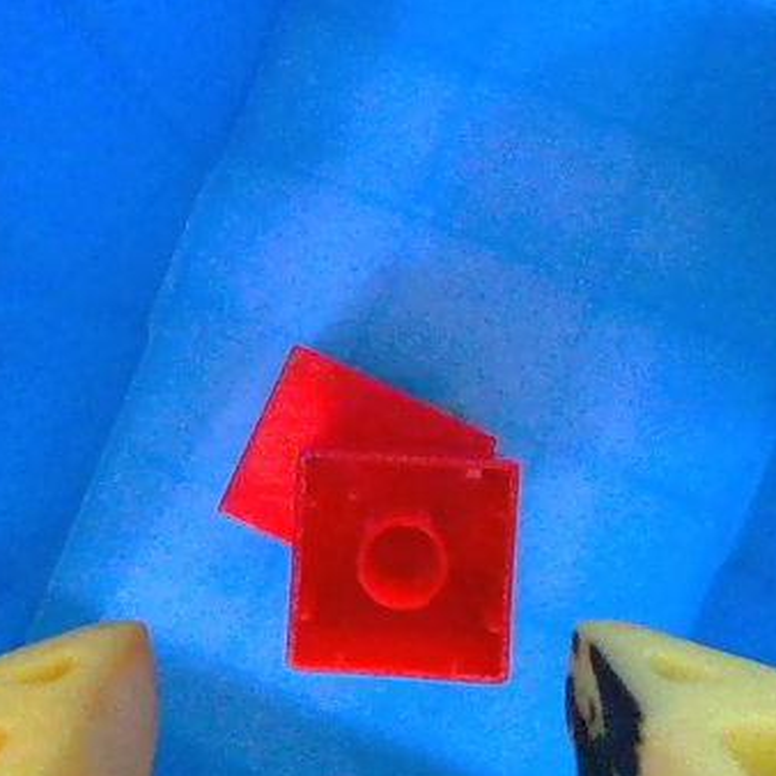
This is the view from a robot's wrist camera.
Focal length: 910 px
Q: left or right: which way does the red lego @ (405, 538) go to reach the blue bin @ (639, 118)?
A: right
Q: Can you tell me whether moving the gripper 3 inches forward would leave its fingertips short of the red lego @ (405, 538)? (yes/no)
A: no
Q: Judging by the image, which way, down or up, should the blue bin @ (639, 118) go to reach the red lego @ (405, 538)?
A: down
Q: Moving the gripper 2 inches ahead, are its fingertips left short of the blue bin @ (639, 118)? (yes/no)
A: yes
